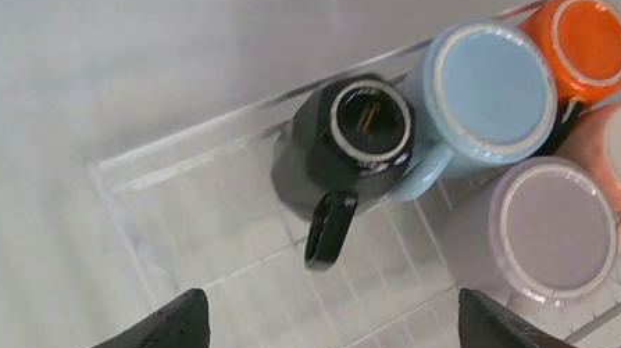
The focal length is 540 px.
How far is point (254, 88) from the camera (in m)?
0.460
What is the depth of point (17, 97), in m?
0.410
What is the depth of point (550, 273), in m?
0.357
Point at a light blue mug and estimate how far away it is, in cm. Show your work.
Location: (479, 89)
Endpoints: (435, 37), (484, 170)
Size in the image = √((484 − 435)² + (170 − 37)²) = 142 px
Real size ≈ 9.6 cm
Depth = focal length × real size / size in the image = 540 × 9.6 / 142 = 36.5 cm
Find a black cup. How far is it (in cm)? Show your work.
Location: (343, 147)
Endpoints: (286, 126), (378, 199)
Size in the image = √((378 − 286)² + (199 − 126)²) = 117 px
Real size ≈ 7.2 cm
Depth = focal length × real size / size in the image = 540 × 7.2 / 117 = 33.2 cm
